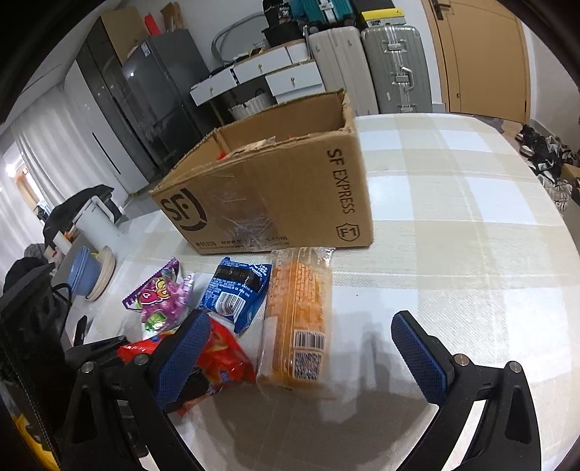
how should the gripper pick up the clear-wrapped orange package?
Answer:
grip it gently across its narrow sides so the wrapper doesn't tear or the contents get crushed.
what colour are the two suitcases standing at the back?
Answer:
grey
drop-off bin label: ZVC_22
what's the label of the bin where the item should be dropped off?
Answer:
the drop-off bin label is ZVC_22.
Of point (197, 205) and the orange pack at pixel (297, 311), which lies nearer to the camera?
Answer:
In the depth comparison of point (197, 205) and the orange pack at pixel (297, 311), the closer one is the orange pack at pixel (297, 311).
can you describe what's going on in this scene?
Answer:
a dark gripper is reaching over a table with a pale checked cover, where a few shiny packets lie in front of an open box. behind it there's a room with luggage, some drawers, a wooden door and a curtained window.
